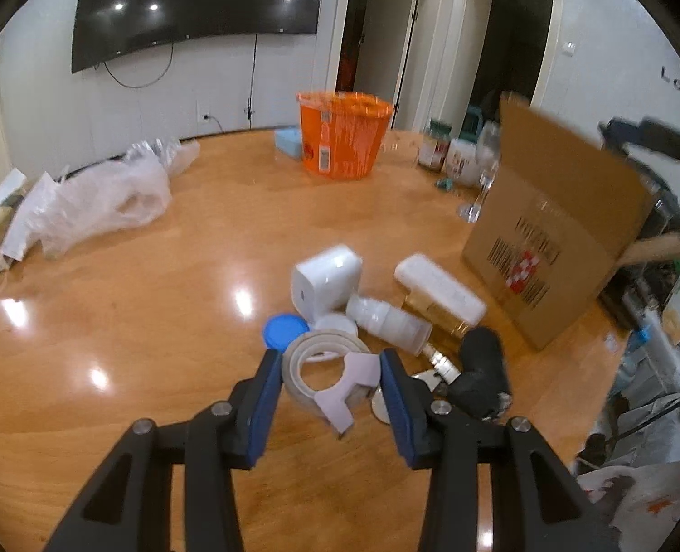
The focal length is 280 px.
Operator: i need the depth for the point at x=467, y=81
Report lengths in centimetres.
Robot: 184.9 cm
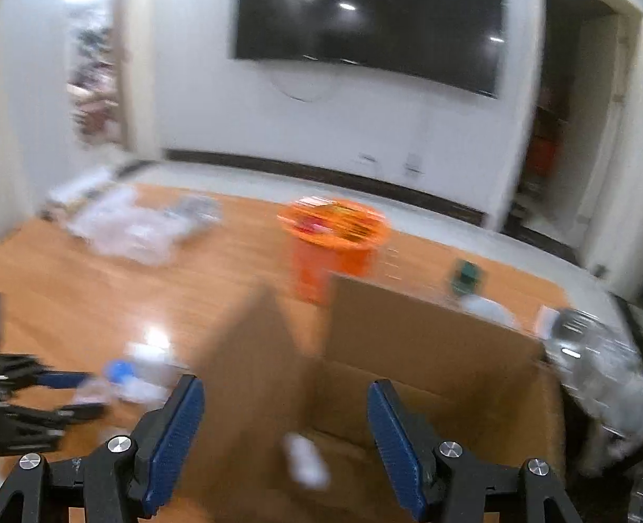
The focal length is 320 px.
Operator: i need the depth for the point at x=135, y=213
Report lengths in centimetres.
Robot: 47.5 cm
